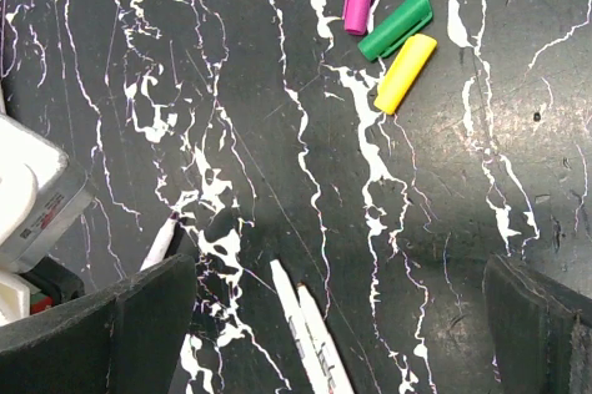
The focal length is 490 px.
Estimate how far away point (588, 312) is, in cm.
9.6
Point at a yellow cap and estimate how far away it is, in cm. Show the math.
Pixel: (416, 51)
Edges: (380, 108), (425, 36)
Size in pixels = sqrt((425 - 380)**2 + (108 - 36)**2) = 85 px
Physical size ~ 4.0 cm
Distance from the camera = focal length * physical size / size in pixels = 490 * 4.0 / 85 = 23.1 cm
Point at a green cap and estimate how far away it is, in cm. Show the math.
Pixel: (412, 14)
Edges: (366, 57), (428, 0)
Size in pixels = sqrt((428 - 366)**2 + (57 - 0)**2) = 84 px
Physical size ~ 4.0 cm
Distance from the camera = focal length * physical size / size in pixels = 490 * 4.0 / 84 = 23.3 cm
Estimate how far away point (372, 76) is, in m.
0.254
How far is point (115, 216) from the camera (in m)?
0.302
